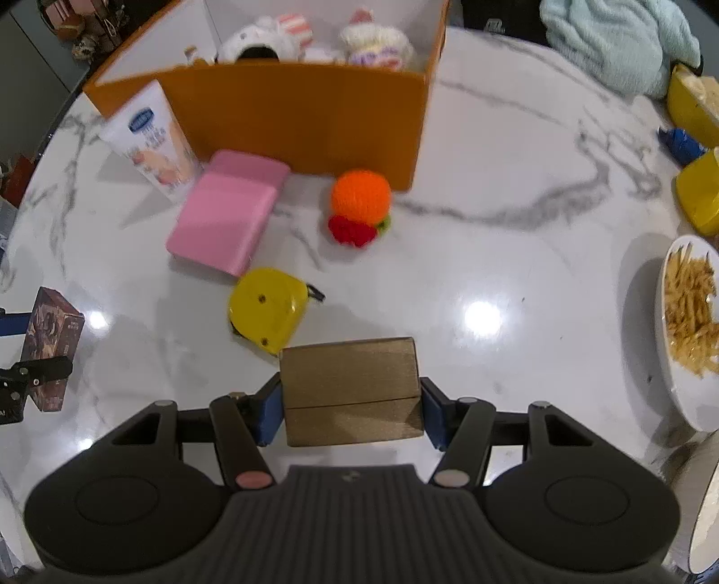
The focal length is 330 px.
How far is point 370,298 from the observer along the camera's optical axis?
23.5 centimetres

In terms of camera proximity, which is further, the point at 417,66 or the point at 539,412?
the point at 417,66

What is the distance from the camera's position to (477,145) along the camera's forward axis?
0.267 metres

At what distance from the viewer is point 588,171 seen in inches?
10.27

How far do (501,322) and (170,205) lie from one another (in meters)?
0.295

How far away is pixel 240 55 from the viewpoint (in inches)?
9.10

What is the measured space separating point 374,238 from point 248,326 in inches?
4.11

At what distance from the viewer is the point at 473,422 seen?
80 mm

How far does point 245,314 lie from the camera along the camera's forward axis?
21.4cm

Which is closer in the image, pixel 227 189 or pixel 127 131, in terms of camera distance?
pixel 127 131

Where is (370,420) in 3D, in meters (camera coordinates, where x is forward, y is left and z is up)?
(0.115, -0.005, -0.043)

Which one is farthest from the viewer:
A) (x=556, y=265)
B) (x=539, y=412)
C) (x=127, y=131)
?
(x=556, y=265)

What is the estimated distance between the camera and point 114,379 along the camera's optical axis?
22.1cm

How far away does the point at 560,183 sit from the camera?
25.7 cm

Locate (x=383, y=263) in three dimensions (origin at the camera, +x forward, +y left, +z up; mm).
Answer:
(241, -19, 26)

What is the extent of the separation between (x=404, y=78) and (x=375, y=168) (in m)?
0.089

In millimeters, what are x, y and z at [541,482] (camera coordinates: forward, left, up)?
(50, -35, -35)

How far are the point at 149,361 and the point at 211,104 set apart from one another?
20.0 centimetres

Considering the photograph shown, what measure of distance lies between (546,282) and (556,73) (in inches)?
11.85

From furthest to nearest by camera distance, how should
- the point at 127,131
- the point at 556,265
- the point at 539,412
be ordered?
the point at 556,265 > the point at 127,131 > the point at 539,412

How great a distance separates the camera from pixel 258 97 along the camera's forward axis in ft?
0.597

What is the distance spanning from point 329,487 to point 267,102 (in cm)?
21.7

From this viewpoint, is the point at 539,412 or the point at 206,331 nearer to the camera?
the point at 539,412
